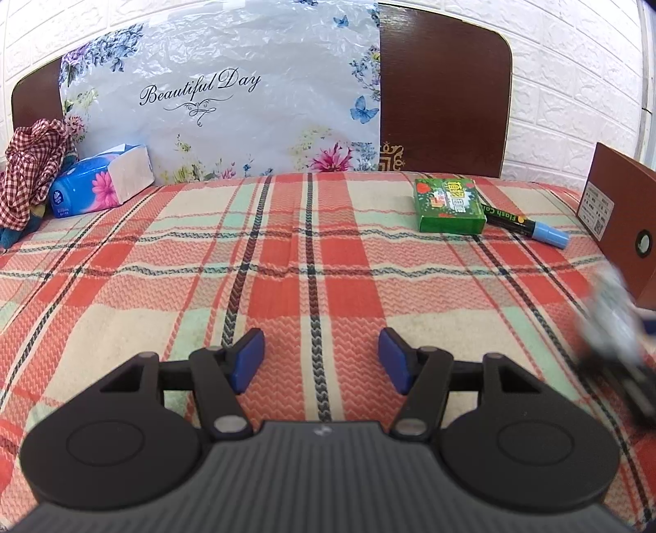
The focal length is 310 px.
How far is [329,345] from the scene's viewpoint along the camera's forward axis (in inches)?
6.03

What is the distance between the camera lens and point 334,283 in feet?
0.639

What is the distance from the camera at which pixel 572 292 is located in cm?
18.5

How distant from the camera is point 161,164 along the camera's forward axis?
375 mm

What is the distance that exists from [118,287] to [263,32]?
332 millimetres

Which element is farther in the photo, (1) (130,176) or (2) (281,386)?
(1) (130,176)

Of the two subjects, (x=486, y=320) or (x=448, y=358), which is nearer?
(x=448, y=358)

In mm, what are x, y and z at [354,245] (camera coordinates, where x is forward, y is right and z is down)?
(232, 27, -15)

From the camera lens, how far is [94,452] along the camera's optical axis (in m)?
0.041

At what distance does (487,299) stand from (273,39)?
36.6 cm

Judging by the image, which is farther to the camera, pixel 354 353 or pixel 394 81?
pixel 394 81

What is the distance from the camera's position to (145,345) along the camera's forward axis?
14.7 centimetres

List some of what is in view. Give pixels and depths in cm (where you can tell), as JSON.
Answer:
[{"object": "white plastic sheet", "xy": [222, 94], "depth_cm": 33.3}, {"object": "brown box", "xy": [597, 213]}, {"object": "green box", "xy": [449, 205], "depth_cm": 25.0}, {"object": "blue cap", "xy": [550, 235], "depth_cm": 23.2}]

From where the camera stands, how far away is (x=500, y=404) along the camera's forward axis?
6.0 centimetres

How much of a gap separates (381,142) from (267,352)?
0.334 meters

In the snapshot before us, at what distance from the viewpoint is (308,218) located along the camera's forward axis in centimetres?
26.6

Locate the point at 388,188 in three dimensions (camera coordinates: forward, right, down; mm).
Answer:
(324, 76, -84)

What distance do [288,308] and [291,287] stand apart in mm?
19
